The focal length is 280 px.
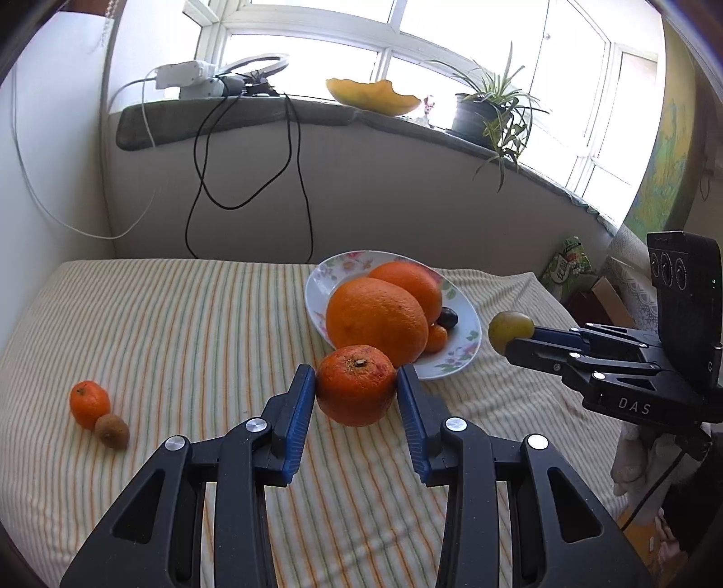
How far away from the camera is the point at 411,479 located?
0.159 metres

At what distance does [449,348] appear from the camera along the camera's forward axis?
244 millimetres

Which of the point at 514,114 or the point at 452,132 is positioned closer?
the point at 514,114

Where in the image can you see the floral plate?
(466, 317)

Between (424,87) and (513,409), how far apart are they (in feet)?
4.237

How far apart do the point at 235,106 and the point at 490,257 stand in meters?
0.659

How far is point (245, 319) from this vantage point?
0.793 feet

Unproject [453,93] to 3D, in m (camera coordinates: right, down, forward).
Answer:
(0.450, -0.965, 0.972)

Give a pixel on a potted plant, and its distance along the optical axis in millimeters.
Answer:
(490, 113), 395 millimeters

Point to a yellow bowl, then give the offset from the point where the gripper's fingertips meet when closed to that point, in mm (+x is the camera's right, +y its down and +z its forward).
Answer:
(375, 97), offset (32, -367, 237)

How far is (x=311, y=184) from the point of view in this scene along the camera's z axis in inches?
17.40

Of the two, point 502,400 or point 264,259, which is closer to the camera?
point 502,400

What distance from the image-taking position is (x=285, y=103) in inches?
13.38

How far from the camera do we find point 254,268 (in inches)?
11.82

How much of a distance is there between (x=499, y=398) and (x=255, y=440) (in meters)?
0.235

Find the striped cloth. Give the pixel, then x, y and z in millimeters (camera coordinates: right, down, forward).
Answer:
(204, 339), at (-130, 33, 212)

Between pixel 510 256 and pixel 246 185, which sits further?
pixel 510 256

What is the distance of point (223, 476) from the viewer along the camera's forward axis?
5.5 centimetres

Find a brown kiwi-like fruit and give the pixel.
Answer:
(112,432)

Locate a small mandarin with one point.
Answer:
(89, 403)

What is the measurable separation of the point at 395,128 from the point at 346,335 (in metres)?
0.401

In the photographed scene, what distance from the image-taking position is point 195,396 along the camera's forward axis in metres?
0.172

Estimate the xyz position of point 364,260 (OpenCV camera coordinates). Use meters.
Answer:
(0.009, -0.045, 0.311)
